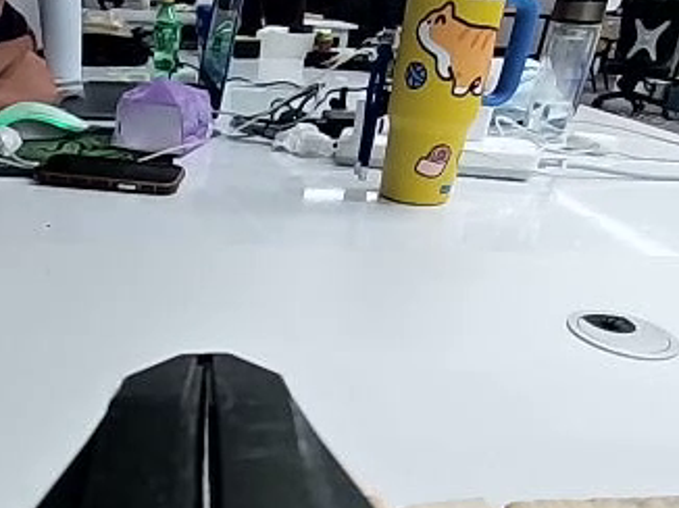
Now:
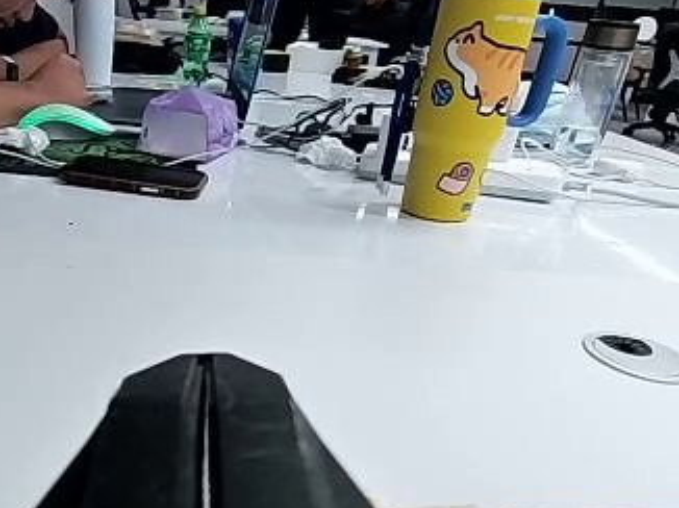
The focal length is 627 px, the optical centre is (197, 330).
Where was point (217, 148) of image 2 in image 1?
[193, 140]
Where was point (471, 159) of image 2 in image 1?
[448, 141]
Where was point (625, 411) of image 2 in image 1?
[616, 388]
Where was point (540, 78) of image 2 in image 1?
[512, 55]
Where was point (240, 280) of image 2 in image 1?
[225, 274]
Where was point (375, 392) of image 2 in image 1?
[368, 382]
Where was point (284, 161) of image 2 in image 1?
[260, 150]
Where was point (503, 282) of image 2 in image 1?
[486, 262]
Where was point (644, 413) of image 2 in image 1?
[634, 389]
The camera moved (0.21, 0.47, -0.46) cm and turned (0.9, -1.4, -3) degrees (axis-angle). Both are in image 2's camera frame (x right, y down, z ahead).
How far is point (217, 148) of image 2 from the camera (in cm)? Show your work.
Match in image 1: (193, 140)
Lens distortion: small
With the camera's turn undone = (193, 140) rotated by (-0.9, 1.4, 3) degrees = (218, 151)
Parallax in y = 151 − 148 = 3 px, too small to triangulate
Depth ≈ 77.5 cm
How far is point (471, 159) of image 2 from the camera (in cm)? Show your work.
Match in image 1: (448, 141)
Lens distortion: small
With the camera's turn undone = (448, 141) rotated by (-0.9, 1.4, 3) degrees = (474, 164)
Parallax in y = 164 − 159 = 5 px, too small to triangulate
Depth ≈ 57.8 cm
